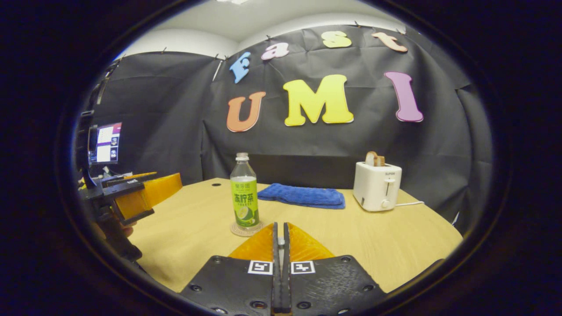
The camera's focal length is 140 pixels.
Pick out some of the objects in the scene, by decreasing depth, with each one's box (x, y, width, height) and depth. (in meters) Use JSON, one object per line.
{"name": "orange letter U", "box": [227, 92, 39, 40], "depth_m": 0.846}
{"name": "yellow letter M", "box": [283, 75, 70, 51], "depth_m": 0.595}
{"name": "blue towel", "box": [258, 183, 87, 26], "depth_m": 0.469}
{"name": "white toaster", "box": [353, 162, 49, 50], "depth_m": 0.344}
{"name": "round cork coaster", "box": [230, 221, 33, 16], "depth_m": 0.301}
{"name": "green labeled plastic bottle", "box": [230, 153, 29, 78], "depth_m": 0.281}

